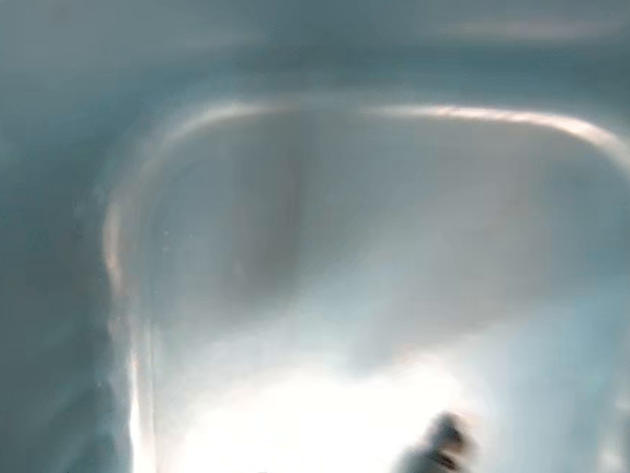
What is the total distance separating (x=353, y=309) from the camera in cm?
13.0

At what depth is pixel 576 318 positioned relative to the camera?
0.13 metres

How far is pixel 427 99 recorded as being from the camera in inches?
4.84

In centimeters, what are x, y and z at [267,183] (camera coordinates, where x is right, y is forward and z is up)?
(-1.3, 12.5, 1.2)

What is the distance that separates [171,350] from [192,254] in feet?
0.09

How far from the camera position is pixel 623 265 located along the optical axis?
12.9 centimetres

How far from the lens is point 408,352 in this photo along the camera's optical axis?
13.2cm

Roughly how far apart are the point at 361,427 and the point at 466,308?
4.2cm

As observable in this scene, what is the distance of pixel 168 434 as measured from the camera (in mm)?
136

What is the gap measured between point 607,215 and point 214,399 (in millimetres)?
110

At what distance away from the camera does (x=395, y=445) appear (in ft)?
0.45

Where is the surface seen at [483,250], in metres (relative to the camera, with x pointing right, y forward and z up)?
(0.041, 0.129, -0.004)

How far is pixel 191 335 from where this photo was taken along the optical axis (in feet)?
0.43

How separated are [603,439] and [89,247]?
0.15m
